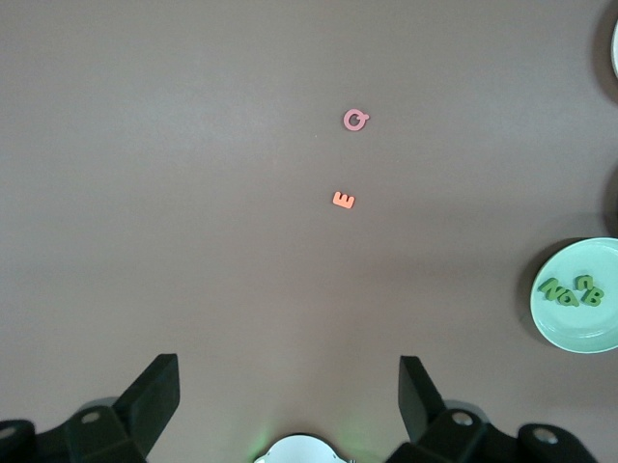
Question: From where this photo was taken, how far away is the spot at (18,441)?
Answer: 9.5cm.

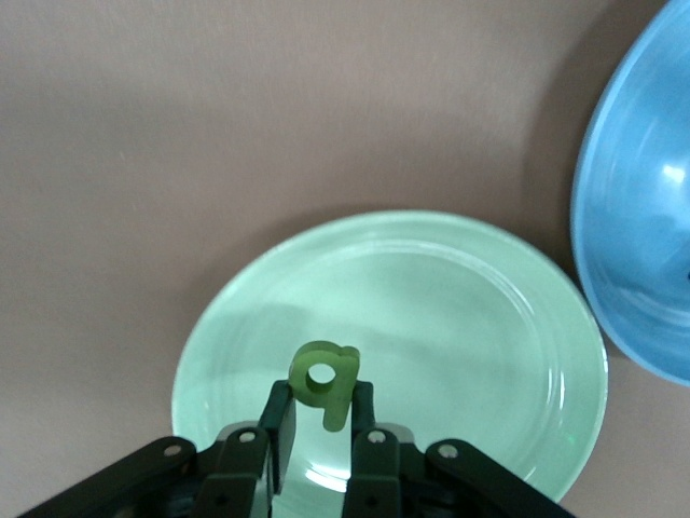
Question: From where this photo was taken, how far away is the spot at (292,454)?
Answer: 21.7cm.

